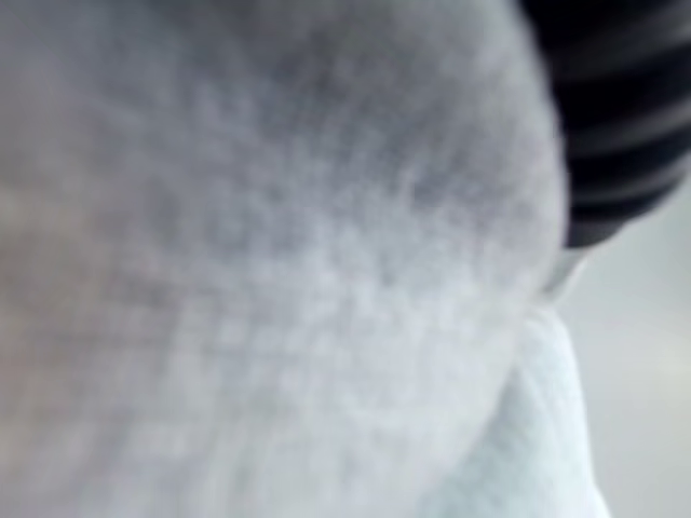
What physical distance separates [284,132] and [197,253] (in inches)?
0.75

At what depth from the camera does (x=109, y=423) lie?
0.033 m

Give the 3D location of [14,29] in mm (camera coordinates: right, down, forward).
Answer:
(-36, -26, 34)

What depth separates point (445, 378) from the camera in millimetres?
62

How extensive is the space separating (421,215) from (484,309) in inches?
0.98

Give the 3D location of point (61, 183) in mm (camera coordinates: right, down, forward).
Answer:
(-29, -9, 33)

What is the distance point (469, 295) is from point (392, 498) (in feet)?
0.125

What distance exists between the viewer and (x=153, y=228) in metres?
0.036

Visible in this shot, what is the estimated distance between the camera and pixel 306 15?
49mm

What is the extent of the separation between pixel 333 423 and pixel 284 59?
0.158 feet

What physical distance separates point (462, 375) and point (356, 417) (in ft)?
0.090

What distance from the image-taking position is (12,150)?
0.032 metres

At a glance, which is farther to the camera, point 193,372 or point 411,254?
point 411,254

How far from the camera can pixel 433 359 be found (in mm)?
61

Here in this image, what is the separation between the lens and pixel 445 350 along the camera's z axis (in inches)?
2.46

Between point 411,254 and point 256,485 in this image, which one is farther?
point 411,254

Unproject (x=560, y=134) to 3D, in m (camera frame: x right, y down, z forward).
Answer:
(0.041, -0.027, 0.065)

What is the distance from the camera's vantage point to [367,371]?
5.2 cm

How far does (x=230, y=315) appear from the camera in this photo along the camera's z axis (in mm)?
40

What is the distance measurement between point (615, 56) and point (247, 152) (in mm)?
63
